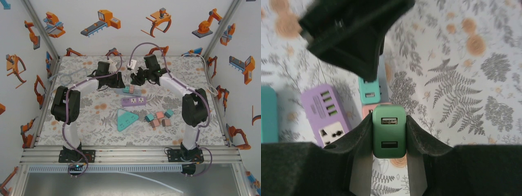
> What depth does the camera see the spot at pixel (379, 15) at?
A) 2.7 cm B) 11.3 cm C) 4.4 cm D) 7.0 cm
B)
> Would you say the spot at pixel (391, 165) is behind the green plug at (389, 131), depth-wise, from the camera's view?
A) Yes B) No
A)
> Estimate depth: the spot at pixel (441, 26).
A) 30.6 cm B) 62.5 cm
A)
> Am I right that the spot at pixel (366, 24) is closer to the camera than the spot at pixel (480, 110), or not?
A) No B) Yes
B)
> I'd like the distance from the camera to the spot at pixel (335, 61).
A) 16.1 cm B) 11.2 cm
A)
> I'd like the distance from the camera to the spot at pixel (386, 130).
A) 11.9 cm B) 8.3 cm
A)
